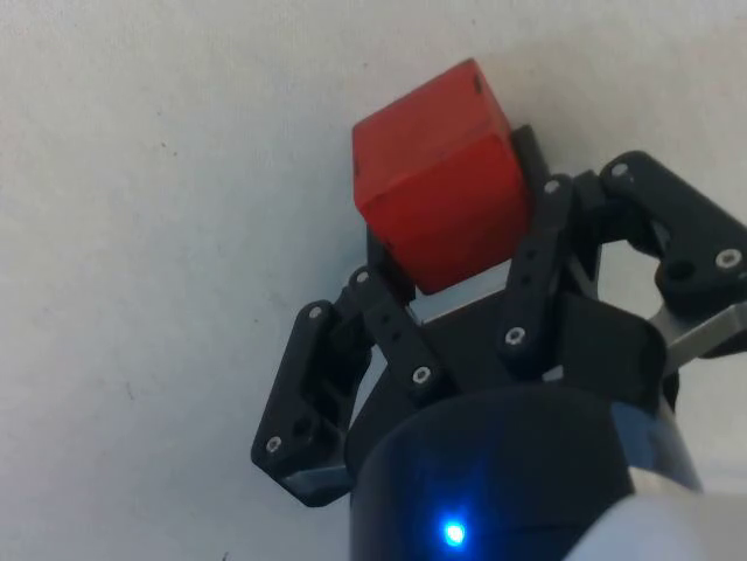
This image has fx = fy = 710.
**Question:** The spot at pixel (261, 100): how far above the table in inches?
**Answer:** 0.0 in

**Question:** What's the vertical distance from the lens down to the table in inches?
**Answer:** 9.1 in

